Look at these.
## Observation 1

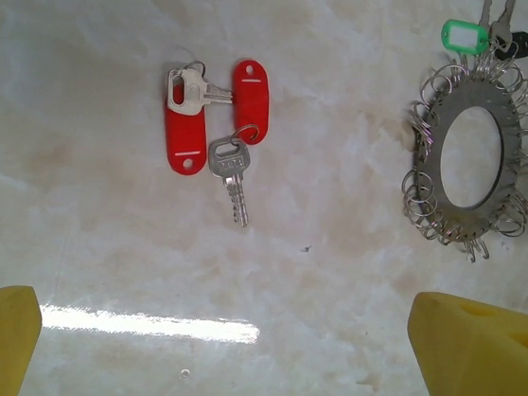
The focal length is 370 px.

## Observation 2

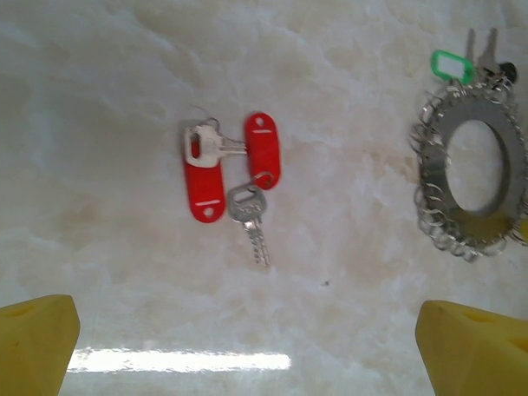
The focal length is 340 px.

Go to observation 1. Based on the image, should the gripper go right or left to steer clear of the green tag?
Left.
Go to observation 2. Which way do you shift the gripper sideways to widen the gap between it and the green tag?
Left.
